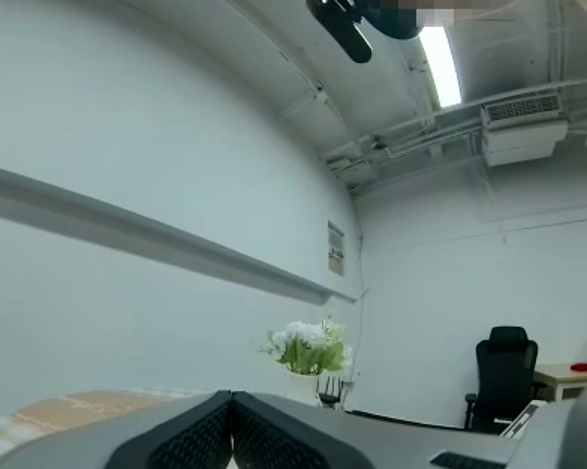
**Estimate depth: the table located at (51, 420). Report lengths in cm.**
19.0 cm.

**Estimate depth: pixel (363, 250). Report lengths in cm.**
312.7 cm.

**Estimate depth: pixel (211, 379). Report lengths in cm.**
113.0 cm.

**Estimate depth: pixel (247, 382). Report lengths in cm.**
136.0 cm.

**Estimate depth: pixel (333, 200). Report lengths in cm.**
281.1 cm.

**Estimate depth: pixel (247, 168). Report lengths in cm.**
161.8 cm.

